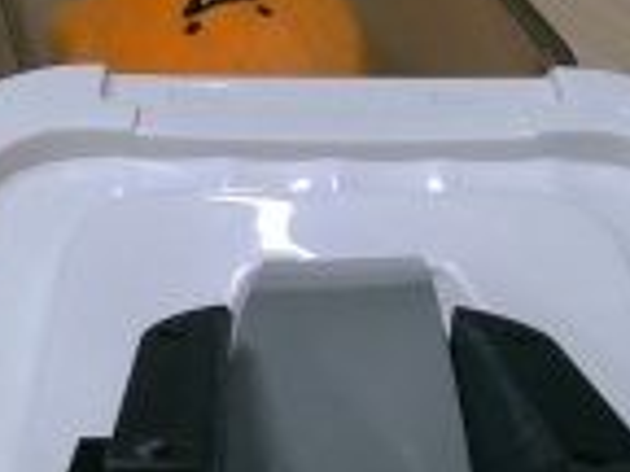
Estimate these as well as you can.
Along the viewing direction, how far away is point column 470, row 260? 15.8 centimeters
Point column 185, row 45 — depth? 33.2 centimeters
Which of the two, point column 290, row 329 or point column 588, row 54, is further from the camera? Point column 588, row 54
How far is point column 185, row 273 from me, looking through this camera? 15.1 centimeters
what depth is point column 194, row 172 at 17.2 centimeters
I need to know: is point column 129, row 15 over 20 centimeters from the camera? Yep
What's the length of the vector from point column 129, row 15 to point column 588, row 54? 27.5 centimeters
